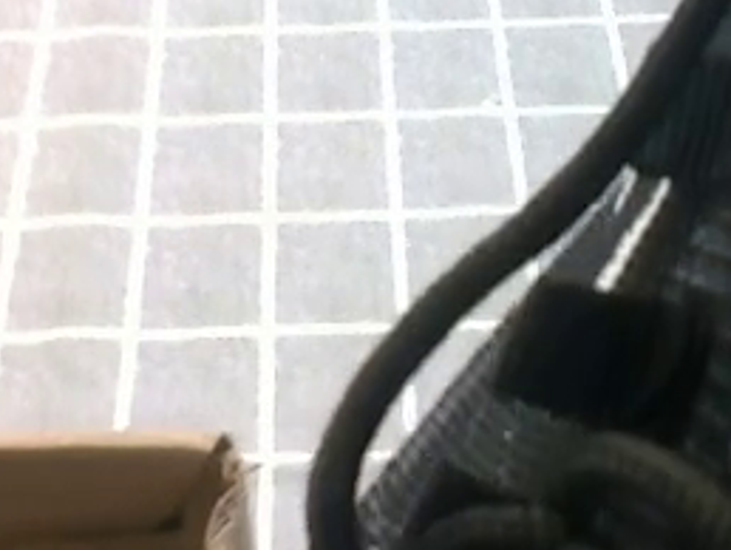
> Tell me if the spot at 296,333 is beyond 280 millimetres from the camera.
yes
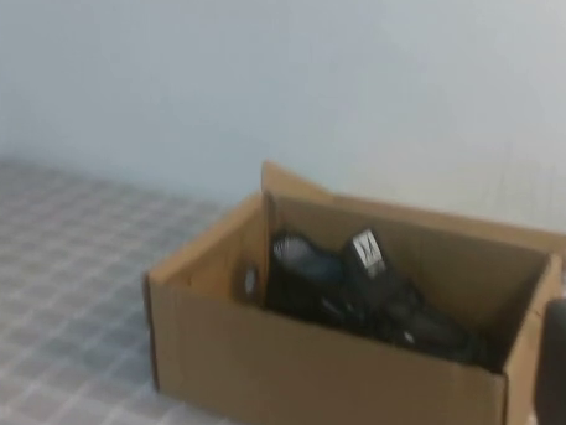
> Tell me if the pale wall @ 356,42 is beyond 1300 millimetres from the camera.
no
